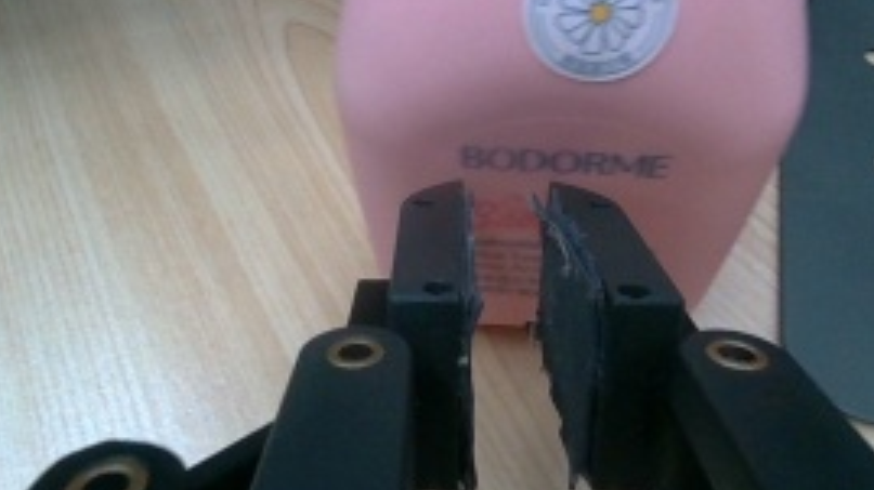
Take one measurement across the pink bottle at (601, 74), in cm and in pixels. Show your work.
Actual size ≈ 5.5 cm
Opposite edges: (339, 74), (804, 74)
Size in pixels = 804 − 339 = 465 px
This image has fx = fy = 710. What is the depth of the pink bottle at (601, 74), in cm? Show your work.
Depth = focal length × actual size / size in pixels = 710 × 5.5 / 465 = 8.4 cm
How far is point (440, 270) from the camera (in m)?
0.077
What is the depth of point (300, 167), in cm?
18.4
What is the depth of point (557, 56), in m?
0.080
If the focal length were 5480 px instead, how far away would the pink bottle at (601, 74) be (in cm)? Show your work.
Depth = focal length × actual size / size in pixels = 5480 × 5.5 / 465 = 64.8 cm
